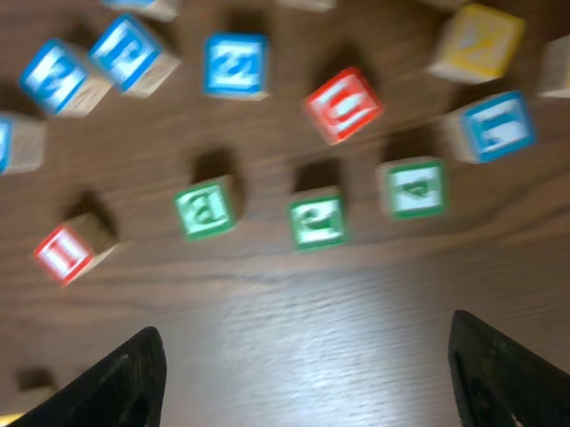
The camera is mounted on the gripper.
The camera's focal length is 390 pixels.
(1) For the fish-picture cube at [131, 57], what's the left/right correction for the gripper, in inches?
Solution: Probably 3.6 in to the left.
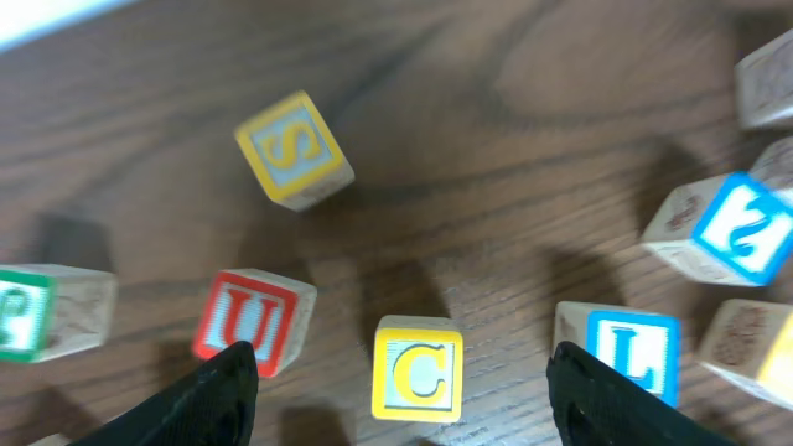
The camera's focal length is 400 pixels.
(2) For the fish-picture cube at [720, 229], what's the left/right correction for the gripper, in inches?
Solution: Probably 4.3 in to the right.
